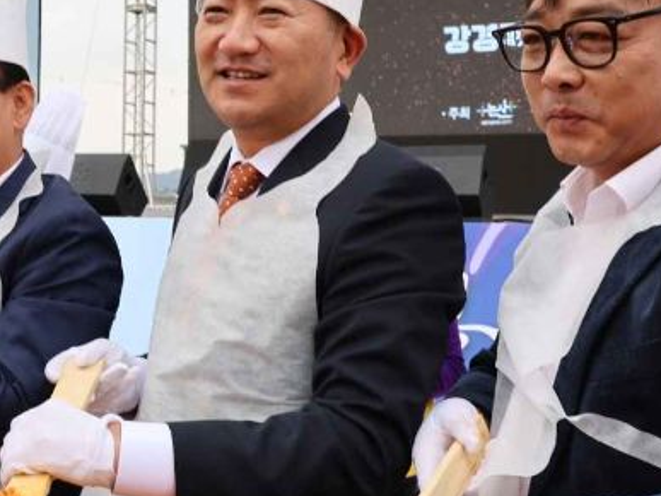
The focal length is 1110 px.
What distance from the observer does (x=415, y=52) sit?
9.60 meters

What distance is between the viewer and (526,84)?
1.30m

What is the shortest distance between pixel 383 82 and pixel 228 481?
28.4ft

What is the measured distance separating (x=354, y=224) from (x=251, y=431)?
29cm

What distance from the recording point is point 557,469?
1.19 m

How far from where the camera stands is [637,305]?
1139 millimetres

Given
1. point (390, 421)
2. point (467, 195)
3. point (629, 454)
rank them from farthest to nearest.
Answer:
point (467, 195)
point (390, 421)
point (629, 454)

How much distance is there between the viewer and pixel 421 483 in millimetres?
1261

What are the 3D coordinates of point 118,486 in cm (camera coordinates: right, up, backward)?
(-24, -27, -123)

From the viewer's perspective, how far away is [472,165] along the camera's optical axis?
231 inches

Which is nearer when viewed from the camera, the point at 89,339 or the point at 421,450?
the point at 421,450

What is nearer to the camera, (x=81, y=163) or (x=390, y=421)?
(x=390, y=421)

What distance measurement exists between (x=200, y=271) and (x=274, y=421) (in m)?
0.30

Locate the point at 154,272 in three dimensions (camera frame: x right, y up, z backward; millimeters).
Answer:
(-828, -118, -5202)

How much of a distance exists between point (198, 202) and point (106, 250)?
0.24m

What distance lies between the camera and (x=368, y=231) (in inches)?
54.5

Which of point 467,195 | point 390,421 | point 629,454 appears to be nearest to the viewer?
point 629,454

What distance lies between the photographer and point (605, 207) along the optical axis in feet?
4.12

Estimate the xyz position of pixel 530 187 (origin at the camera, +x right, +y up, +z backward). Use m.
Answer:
(1.61, 0.50, -9.39)

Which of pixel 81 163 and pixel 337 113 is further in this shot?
pixel 81 163

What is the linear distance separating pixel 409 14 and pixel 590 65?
8.65m

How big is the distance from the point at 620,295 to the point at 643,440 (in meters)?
0.14

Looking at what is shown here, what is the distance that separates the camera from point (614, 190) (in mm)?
1229
